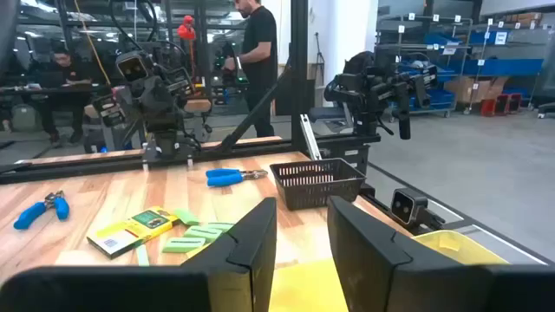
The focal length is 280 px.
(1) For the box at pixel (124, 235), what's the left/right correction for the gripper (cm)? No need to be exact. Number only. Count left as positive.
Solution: +24
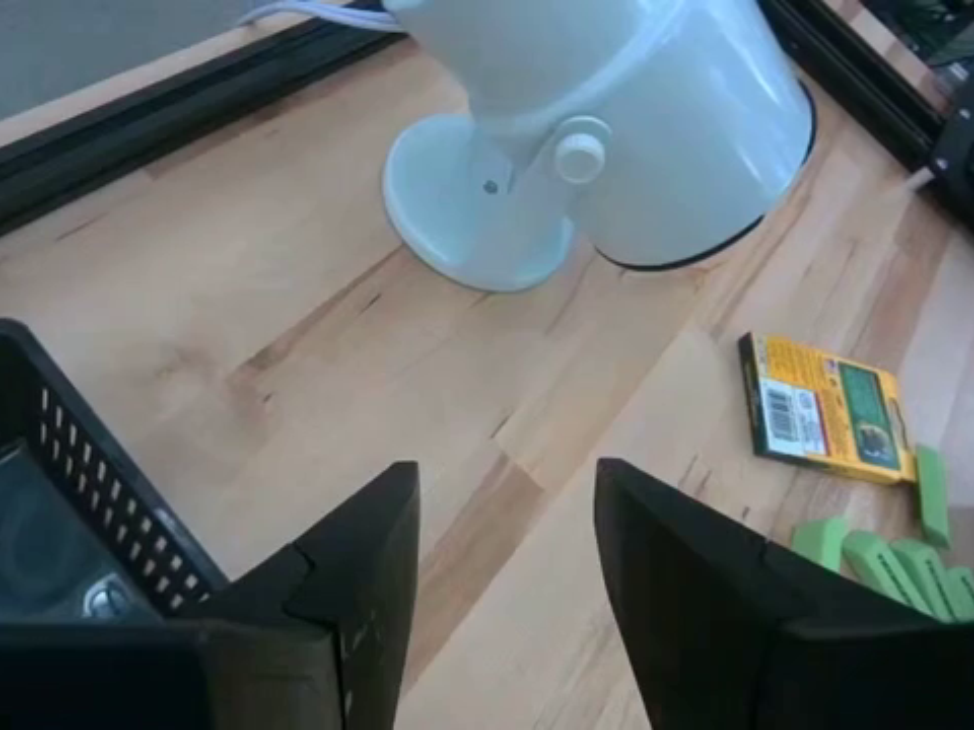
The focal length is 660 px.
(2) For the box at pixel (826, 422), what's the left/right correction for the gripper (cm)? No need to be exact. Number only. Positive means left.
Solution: -20
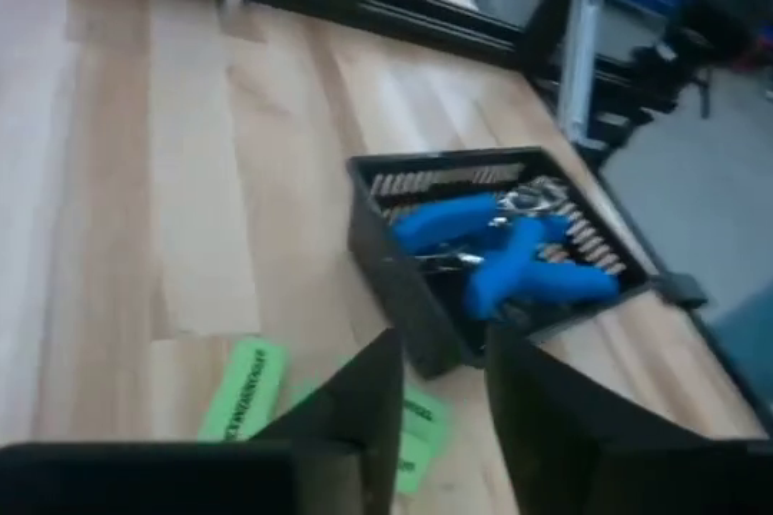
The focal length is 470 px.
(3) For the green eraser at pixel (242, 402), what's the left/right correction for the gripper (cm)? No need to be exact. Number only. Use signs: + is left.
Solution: +7
